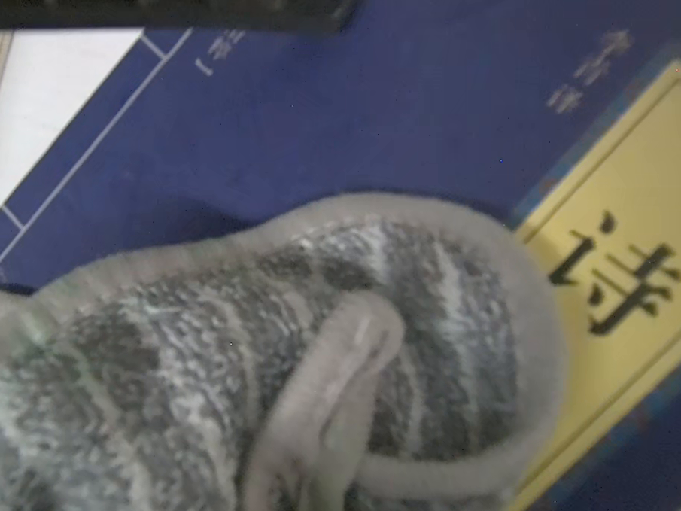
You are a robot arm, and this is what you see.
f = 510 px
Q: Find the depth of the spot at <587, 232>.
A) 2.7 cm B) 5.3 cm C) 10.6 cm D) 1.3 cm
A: C)
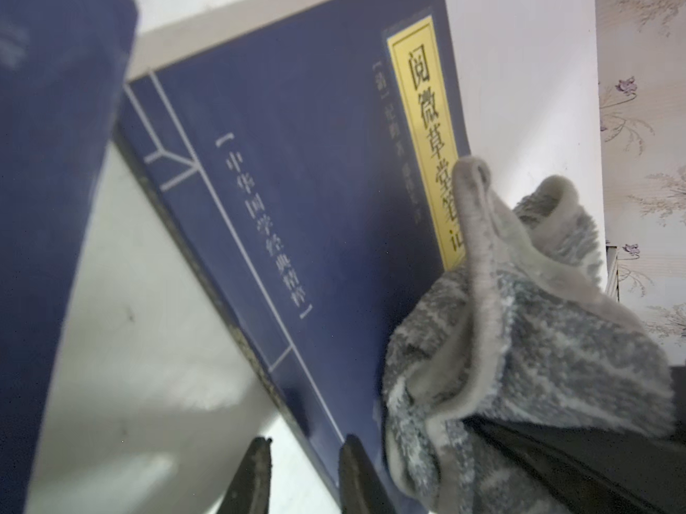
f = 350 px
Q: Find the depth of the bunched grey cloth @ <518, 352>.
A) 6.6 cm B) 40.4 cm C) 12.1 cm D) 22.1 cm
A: C)
